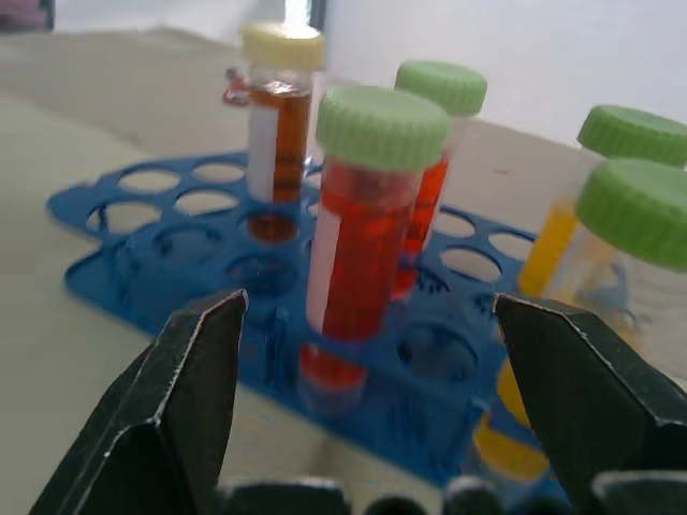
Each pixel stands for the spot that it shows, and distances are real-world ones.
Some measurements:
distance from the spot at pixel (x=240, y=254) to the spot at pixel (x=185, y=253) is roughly 23 millimeters
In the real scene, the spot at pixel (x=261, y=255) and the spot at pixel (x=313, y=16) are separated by 851 millimeters, point to point.
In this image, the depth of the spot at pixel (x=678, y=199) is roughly 88 millimeters.
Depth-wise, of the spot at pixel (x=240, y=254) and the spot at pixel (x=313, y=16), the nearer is the spot at pixel (x=240, y=254).
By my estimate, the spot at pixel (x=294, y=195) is 216 millimeters from the camera.
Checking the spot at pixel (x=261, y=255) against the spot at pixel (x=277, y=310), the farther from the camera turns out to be the spot at pixel (x=261, y=255).
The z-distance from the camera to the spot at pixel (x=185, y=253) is 173 millimeters.
